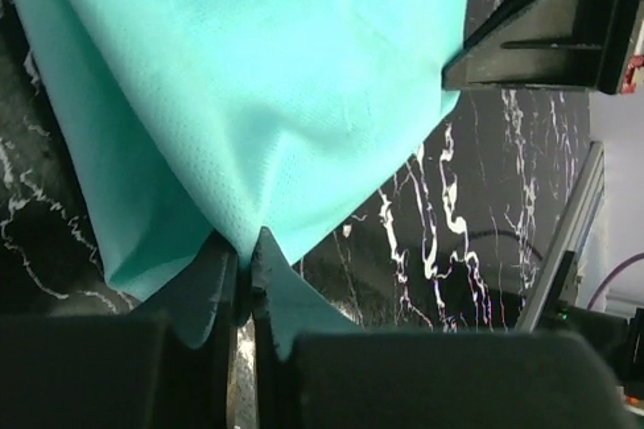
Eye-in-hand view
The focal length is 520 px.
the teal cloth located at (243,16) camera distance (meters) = 0.174
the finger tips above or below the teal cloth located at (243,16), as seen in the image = below
